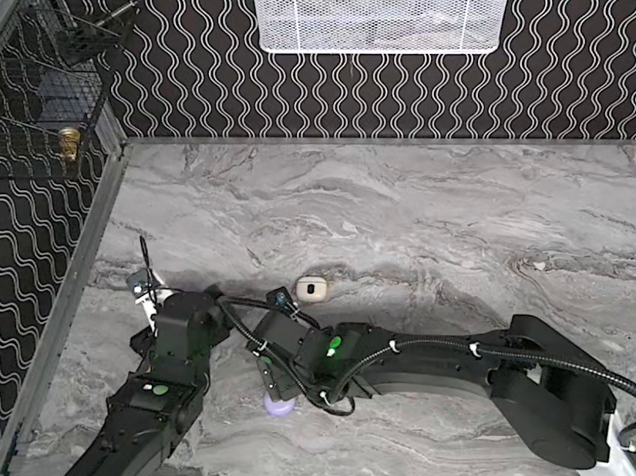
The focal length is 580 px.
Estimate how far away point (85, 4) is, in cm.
101.5
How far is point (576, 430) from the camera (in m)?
0.520
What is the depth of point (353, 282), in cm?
101.5
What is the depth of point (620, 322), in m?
0.976
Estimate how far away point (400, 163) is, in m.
1.206
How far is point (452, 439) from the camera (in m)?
0.855
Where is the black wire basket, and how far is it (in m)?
(28, 90), 0.952 m
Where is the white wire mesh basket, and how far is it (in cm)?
(427, 10), 96.7 cm
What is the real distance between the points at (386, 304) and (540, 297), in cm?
26.6
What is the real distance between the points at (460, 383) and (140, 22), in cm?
86.6
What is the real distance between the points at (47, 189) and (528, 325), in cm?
86.2
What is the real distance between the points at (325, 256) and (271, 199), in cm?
17.3
